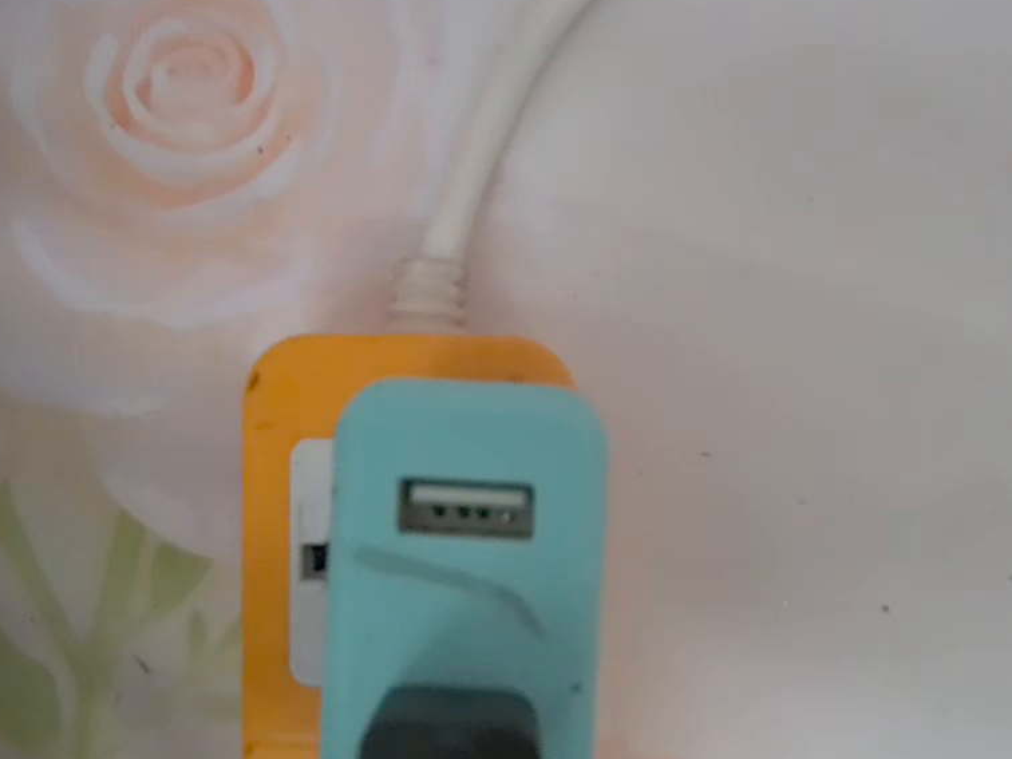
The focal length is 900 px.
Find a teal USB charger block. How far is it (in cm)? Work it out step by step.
Pixel: (470, 466)
Edge pixels: (328, 603), (599, 616)
Apparent span = √((599 - 328)² + (616 - 603)²) = 271 px
Physical span ≈ 3.0 cm
Distance = focal length · physical span / apparent span = 900 · 3.0 / 271 = 10.0 cm
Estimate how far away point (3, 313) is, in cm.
16.7
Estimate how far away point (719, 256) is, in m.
0.156
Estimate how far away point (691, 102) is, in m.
0.155
